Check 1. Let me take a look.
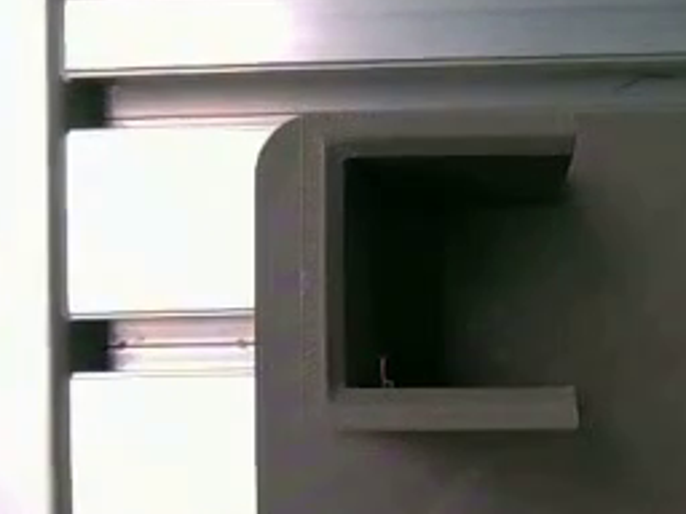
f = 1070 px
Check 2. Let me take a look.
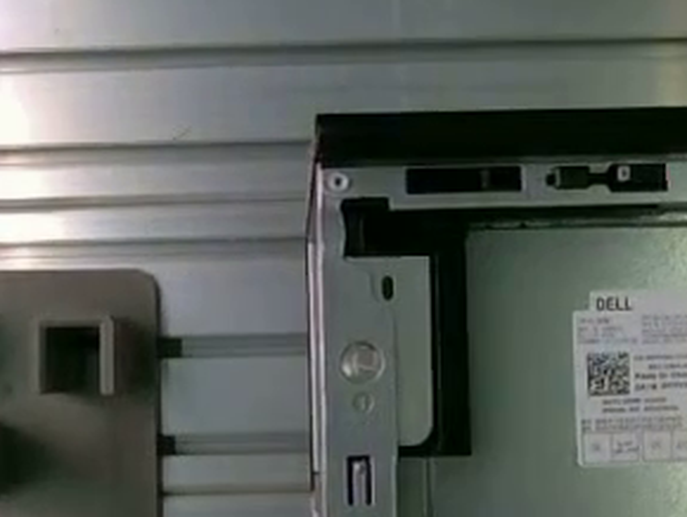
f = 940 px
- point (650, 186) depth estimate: 22.4cm
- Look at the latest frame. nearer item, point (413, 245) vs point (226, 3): point (413, 245)
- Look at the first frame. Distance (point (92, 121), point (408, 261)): 6.1cm
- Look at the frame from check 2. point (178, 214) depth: 38.5cm
